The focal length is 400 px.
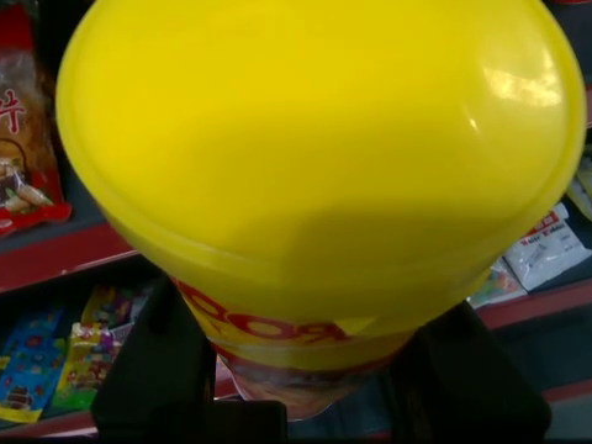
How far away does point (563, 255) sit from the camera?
71.0cm

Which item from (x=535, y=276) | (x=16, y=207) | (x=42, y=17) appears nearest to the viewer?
(x=16, y=207)

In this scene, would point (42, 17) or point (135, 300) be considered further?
point (135, 300)

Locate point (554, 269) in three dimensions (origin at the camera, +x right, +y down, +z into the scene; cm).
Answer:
(43.2, 8.0, 70.3)

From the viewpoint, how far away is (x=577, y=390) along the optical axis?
0.944m

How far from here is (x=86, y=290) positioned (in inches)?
32.42

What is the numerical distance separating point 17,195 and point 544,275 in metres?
0.770

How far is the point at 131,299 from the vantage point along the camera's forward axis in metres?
0.801

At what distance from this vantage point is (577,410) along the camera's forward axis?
3.124 ft

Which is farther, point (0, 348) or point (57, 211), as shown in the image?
point (0, 348)

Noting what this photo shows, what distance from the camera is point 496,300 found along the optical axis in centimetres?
67.3

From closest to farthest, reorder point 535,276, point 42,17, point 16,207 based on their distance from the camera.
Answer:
1. point 16,207
2. point 42,17
3. point 535,276

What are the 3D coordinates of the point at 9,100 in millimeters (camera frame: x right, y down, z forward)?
(-299, -127, 395)

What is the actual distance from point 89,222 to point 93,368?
45.7cm

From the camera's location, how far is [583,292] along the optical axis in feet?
2.318

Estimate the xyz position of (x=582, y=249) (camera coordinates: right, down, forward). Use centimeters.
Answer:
(48.7, 4.8, 71.7)

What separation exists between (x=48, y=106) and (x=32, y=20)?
0.107 meters

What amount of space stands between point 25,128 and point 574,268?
0.831 meters

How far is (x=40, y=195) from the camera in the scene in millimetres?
372

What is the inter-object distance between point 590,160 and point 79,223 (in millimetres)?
905

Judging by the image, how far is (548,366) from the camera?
3.196 feet

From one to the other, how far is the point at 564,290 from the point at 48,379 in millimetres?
925

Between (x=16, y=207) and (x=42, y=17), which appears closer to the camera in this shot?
(x=16, y=207)
